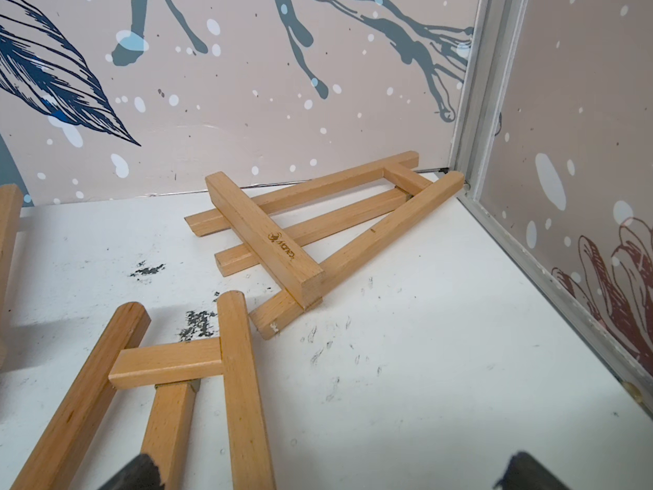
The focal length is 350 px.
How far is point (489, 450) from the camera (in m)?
0.199
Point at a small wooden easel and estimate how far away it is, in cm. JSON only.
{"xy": [270, 247], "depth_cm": 26.1}
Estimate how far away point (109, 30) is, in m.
0.367
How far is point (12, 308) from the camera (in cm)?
28.1
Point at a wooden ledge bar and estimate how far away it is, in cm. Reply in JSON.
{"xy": [177, 362], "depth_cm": 20.7}
